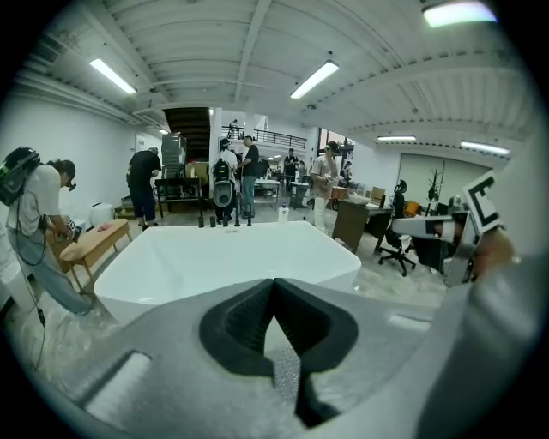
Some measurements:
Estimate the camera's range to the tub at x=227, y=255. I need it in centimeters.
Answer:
77.3 cm.
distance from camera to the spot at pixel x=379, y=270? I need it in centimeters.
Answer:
136.0 cm.
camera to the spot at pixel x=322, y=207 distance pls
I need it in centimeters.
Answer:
211.3 cm.
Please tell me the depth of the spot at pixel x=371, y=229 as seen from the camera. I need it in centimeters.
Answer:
187.9 cm.
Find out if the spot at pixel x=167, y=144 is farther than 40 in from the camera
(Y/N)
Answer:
Y.
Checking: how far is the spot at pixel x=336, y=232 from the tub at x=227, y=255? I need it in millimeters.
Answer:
1601 mm.
